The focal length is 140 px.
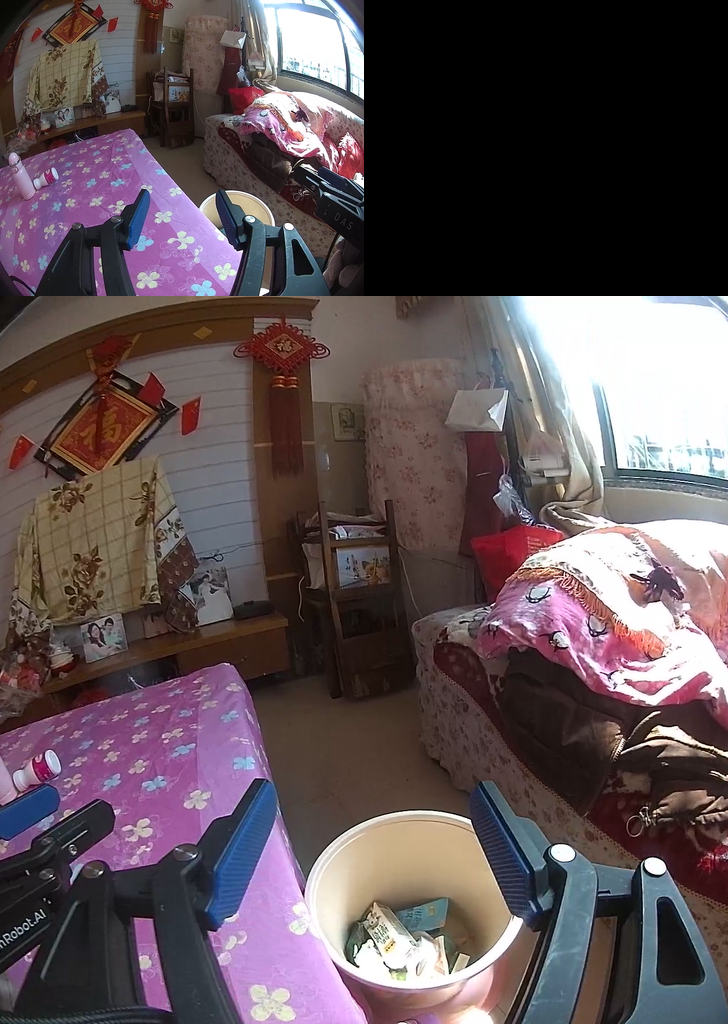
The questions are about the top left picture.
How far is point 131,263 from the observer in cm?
18.6

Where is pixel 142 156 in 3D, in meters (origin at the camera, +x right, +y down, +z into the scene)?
(-0.153, 0.003, 0.525)

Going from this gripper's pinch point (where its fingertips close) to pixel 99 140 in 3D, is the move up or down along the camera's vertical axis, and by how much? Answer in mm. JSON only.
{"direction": "up", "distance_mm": 119}

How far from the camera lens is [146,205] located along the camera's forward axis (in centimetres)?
10.7

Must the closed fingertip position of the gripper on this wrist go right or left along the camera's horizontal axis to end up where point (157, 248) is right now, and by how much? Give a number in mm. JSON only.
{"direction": "left", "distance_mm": 46}

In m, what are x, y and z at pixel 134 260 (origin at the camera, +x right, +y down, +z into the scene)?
(-0.086, 0.191, 0.193)

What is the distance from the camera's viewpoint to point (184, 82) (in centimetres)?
142.7

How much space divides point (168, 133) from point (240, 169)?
907 mm

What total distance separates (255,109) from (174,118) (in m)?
1.081

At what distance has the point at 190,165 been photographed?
1300 millimetres

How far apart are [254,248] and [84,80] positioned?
172.0 cm

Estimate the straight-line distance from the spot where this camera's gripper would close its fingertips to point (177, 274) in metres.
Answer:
0.176

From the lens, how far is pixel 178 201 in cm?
33.8

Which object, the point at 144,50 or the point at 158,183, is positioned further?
the point at 144,50

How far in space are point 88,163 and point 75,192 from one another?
16.8 centimetres

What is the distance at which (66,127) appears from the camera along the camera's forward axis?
1.072 meters

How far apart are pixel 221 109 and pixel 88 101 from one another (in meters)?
1.527

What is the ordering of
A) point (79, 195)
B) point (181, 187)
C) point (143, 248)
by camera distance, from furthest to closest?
1. point (181, 187)
2. point (79, 195)
3. point (143, 248)

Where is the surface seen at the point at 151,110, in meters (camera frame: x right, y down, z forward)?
(-0.385, -0.596, 1.715)

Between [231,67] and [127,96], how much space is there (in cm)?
126.9

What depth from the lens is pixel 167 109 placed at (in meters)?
1.397

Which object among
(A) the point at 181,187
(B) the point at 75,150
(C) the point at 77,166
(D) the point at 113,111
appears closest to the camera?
(C) the point at 77,166

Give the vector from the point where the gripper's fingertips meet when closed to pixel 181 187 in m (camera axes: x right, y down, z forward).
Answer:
(-0.004, 0.197, 0.901)

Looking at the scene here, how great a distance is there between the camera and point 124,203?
1.043 ft

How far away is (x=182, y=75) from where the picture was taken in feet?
4.735

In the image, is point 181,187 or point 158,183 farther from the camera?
point 181,187

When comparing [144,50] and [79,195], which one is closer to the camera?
[79,195]
